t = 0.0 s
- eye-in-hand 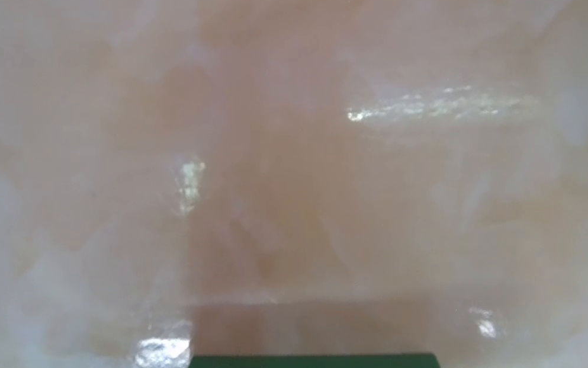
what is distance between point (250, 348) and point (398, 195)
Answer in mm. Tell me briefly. Roughly 54 millimetres in a straight line.
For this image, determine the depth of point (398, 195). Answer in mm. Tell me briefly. Point (398, 195) sits about 94 millimetres away.
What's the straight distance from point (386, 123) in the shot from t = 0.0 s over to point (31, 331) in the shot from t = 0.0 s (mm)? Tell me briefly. 102 millimetres or so.
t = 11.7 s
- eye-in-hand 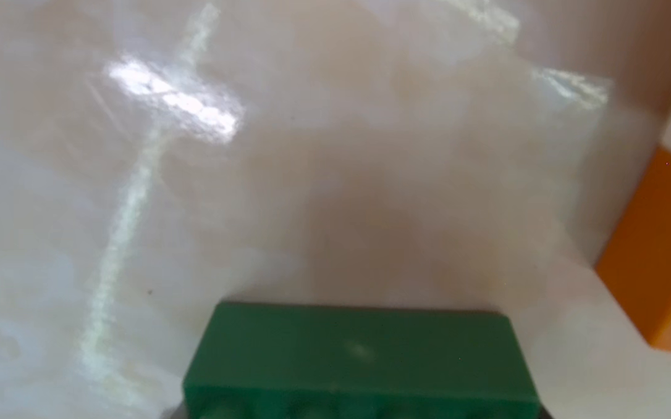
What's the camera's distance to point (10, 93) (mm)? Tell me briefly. Depth: 74 millimetres.
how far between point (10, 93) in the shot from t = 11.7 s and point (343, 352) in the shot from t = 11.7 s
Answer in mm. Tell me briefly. Around 74 millimetres, point to point.
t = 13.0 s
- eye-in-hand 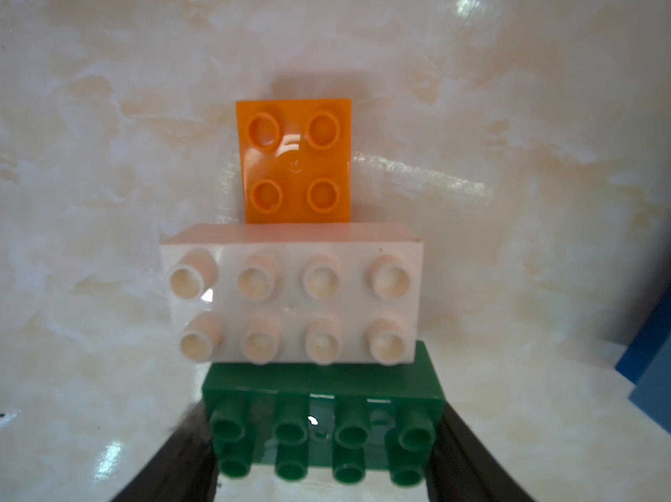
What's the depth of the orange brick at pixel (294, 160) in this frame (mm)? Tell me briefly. Maybe 75 millimetres.
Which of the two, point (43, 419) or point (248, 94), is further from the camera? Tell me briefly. The more distant is point (43, 419).
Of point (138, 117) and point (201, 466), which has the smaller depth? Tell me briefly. Should be point (201, 466).
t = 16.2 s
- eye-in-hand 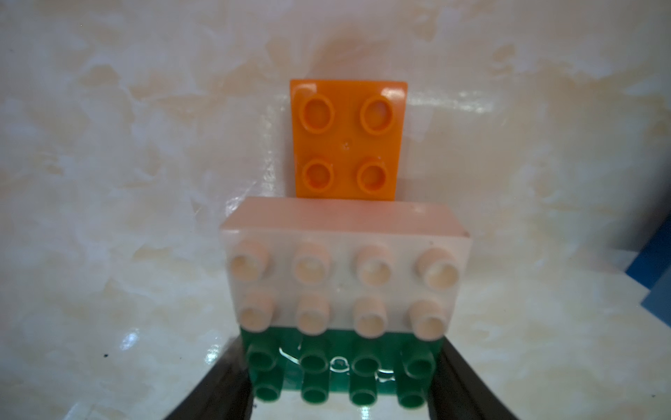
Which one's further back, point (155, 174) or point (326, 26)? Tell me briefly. Point (155, 174) is further away.
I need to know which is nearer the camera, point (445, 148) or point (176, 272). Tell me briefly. Pretty sure it's point (445, 148).
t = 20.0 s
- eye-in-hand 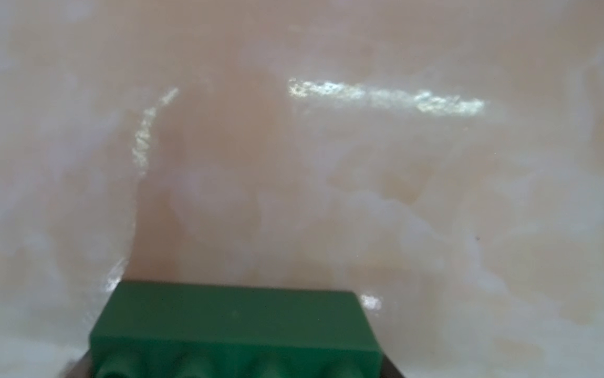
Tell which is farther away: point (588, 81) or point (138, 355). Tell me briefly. Point (588, 81) is further away.
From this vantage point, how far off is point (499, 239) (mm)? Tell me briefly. Roughly 104 millimetres from the viewpoint.
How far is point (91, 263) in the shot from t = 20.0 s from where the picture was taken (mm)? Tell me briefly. About 88 millimetres.
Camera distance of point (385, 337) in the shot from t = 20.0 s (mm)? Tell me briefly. Around 108 millimetres.
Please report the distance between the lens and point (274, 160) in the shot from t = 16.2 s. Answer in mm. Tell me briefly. 92 millimetres, roughly.
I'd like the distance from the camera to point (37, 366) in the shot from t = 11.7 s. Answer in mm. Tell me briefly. Estimated at 106 millimetres.
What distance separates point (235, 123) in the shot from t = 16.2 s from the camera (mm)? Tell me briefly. The depth is 87 millimetres.
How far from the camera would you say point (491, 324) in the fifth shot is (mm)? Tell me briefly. It's about 111 millimetres away.
